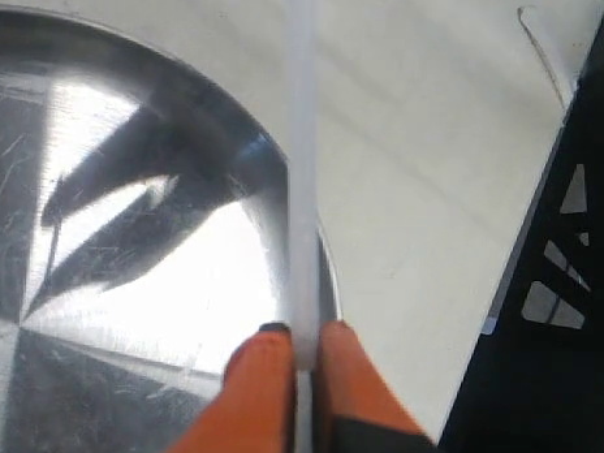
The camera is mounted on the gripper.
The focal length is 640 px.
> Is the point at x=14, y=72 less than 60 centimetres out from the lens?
yep
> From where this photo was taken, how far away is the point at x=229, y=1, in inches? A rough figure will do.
12
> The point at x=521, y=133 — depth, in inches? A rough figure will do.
14
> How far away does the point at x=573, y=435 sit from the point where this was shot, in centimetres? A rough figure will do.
32
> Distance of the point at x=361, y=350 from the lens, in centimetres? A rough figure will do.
10
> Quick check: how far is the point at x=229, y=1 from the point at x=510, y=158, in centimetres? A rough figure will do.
17
